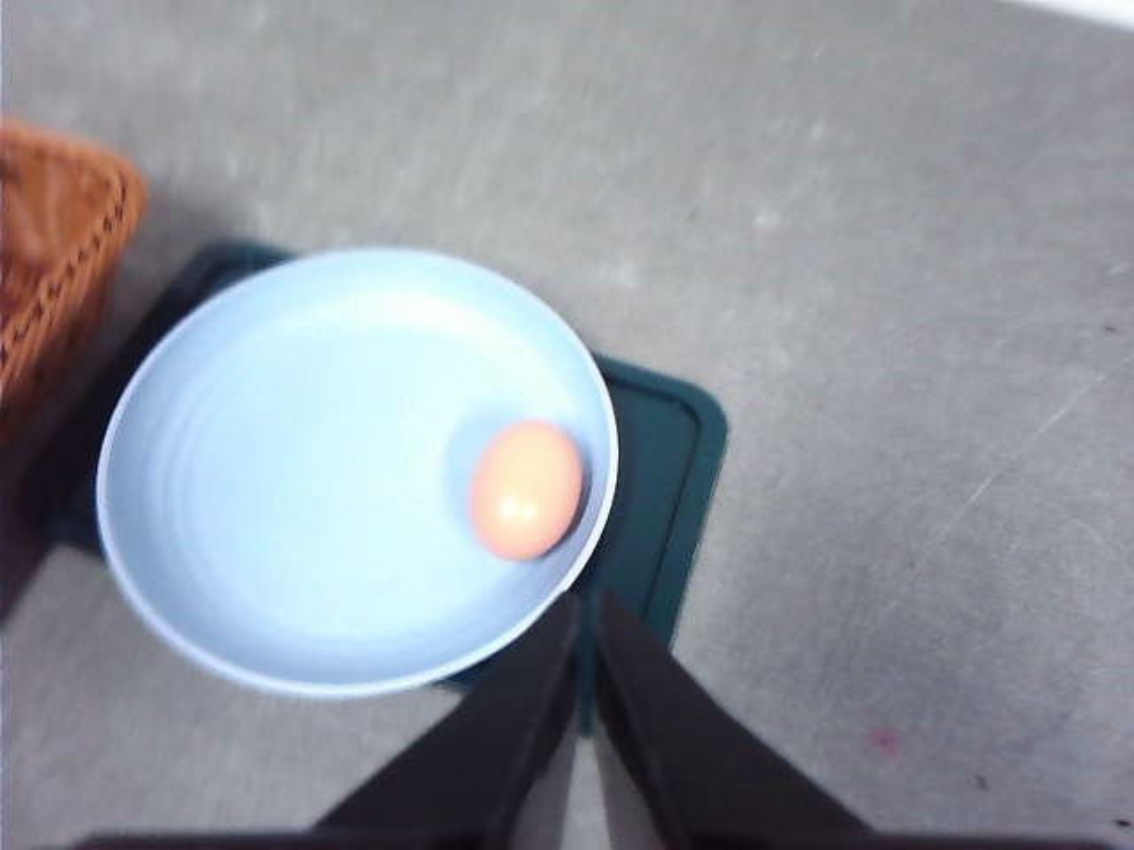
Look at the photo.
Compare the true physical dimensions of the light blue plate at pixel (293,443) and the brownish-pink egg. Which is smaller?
The brownish-pink egg.
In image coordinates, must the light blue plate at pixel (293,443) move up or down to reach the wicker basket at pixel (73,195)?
Up.
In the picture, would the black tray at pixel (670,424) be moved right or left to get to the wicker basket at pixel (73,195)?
Left.
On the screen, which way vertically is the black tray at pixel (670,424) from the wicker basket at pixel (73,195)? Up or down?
Down.
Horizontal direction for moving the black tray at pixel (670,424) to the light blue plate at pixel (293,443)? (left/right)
Left.
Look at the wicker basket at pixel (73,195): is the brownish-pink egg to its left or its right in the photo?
Right.
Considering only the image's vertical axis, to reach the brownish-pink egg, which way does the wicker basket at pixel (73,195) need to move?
Down.
